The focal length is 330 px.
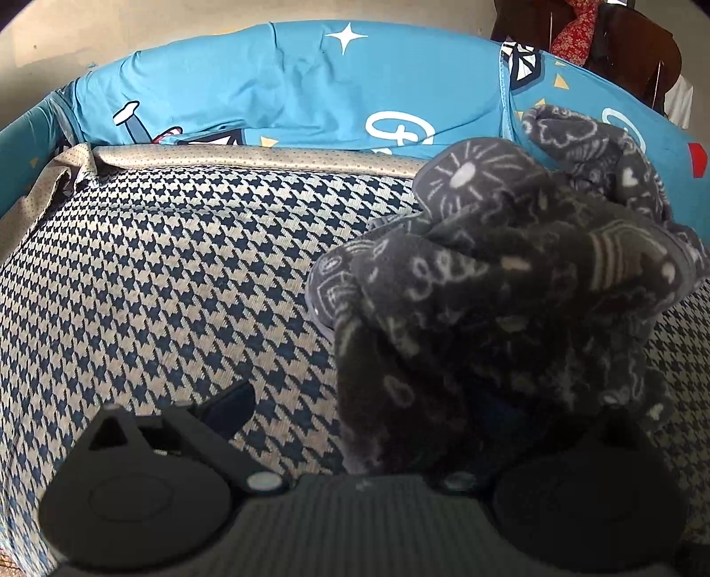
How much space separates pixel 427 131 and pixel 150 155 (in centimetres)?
36.6

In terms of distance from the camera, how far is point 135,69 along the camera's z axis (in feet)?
1.00

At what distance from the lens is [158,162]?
351mm

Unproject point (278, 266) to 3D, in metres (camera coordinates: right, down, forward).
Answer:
(-0.070, -0.034, 0.271)

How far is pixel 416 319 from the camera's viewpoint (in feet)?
0.37

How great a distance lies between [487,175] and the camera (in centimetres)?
14.1

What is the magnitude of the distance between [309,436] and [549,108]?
0.26 meters

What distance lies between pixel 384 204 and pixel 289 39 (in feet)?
0.80

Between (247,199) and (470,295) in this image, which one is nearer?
(470,295)

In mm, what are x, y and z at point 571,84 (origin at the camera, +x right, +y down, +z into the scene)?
(254, -268, 272)

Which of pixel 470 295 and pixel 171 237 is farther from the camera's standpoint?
pixel 171 237

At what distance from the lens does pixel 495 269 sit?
0.11 metres

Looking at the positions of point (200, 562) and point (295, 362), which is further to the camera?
point (295, 362)

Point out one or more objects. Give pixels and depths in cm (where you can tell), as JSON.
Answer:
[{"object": "red cloth", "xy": [590, 31]}, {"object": "blue printed cushion", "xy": [310, 89], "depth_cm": 32.5}]

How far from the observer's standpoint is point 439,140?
343 mm

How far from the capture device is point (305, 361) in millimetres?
225

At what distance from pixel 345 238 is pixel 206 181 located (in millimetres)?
194

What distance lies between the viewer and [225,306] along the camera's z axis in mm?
247
